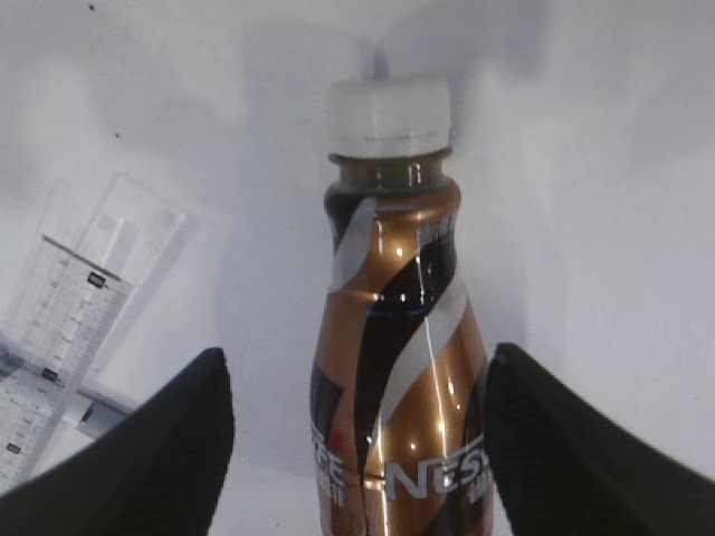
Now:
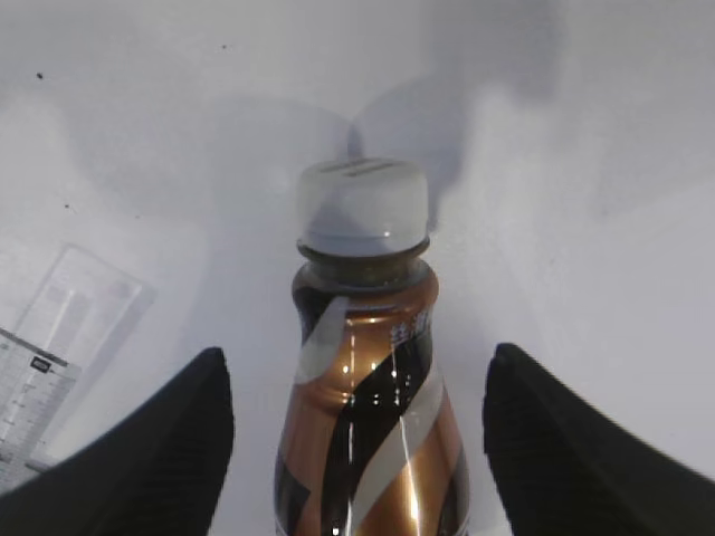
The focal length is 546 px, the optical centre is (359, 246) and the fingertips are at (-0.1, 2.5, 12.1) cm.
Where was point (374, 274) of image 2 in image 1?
[400, 176]
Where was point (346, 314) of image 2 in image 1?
[374, 215]
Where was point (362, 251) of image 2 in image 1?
[389, 153]
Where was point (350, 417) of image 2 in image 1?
[379, 314]
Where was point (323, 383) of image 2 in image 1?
[355, 284]
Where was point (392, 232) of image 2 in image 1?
[417, 134]
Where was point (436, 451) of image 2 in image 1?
[458, 357]
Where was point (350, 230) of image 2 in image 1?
[377, 132]
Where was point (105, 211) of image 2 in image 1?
[151, 140]
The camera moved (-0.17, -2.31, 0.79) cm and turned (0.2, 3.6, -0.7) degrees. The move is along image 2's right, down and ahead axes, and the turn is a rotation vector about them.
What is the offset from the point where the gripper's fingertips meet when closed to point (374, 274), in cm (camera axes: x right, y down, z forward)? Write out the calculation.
In image 1: (400, 176)
Lens distortion: small
With the camera's turn undone = (400, 176) rotated by (-0.2, -3.6, 0.7) degrees = (366, 178)
Disparity in y = 178 - 274 = -96 px
Pixels from centre = 178 - 246 = -68 px
Depth = (focal length * move down - pixels from centre * move ahead) / disparity = (546 * (-2.31) - (-68) * 0.79) / (-96) = (-1261.26 - (-53.72)) / (-96) = -1207.54 / (-96) = 12.6 cm
Right of the camera = (x - centre x) * depth / focal length = (374 - 359) * 12.6 / 546 = 0.3 cm
Down from the camera = (y - centre y) * depth / focal length = (274 - 246) * 12.6 / 546 = 0.6 cm
Offset = (right, down, depth) - fingertips = (0.3, 0.6, 12.6) - (-0.1, 2.5, 12.1) = (0.4, -1.9, 0.5) cm
Between the fingers? maybe
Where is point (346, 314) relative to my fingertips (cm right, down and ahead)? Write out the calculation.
In image 1: (374, 215)
Lens distortion: small
With the camera's turn undone = (374, 215) rotated by (-0.2, -3.6, 0.7) degrees = (340, 217)
Disparity in y = 217 - 314 = -97 px
Pixels from centre = 217 - 246 = -29 px
Depth = (focal length * move down - pixels from centre * move ahead) / disparity = (546 * (-2.31) - (-29) * 0.79) / (-97) = (-1261.26 - (-22.91)) / (-97) = -1238.35 / (-97) = 12.8 cm
Right of the camera = (x - centre x) * depth / focal length = (346 - 359) * 12.8 / 546 = -0.3 cm
Down from the camera = (y - centre y) * depth / focal length = (314 - 246) * 12.8 / 546 = 1.6 cm
Offset = (right, down, depth) - fingertips = (-0.3, 1.6, 12.8) - (-0.1, 2.5, 12.1) = (-0.2, -0.9, 0.7) cm
Between the fingers? maybe
